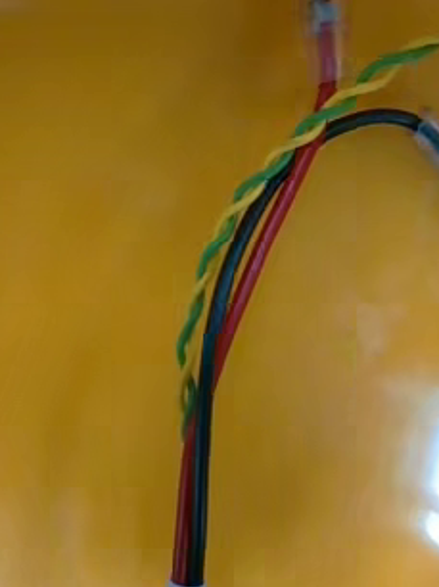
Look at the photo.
**Question:** I'd like the distance from the camera to the surface at [140, 10].
**Answer:** The surface at [140, 10] sits about 92 millimeters away.

**Question:** Could you work out the distance between the surface at [37, 543] and the surface at [388, 355]?
**Answer:** approx 59 millimeters

**Question:** From where this photo was taken, how far away is the surface at [127, 142]?
**Answer:** It's roughly 96 millimeters from the lens.

**Question:** Who's closer to the camera, the surface at [434, 568] or the surface at [231, 100]?
**Answer:** The surface at [231, 100], I think.

**Question:** How far from the camera would you say the surface at [388, 355] is?
**Answer:** Approximately 114 millimeters.

